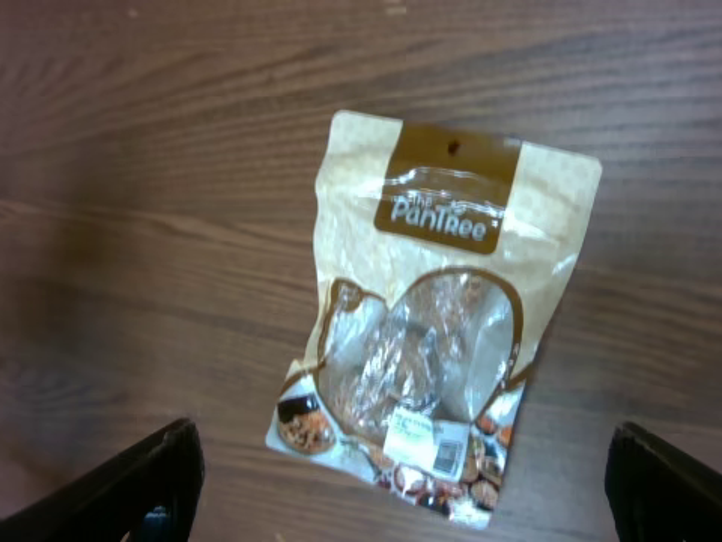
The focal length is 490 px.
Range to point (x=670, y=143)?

~23.5 centimetres

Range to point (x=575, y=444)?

~27.8 centimetres

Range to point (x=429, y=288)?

~27.8 centimetres

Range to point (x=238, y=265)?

~37.1 centimetres

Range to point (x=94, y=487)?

~6.9 centimetres

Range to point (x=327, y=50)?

~31.3 centimetres

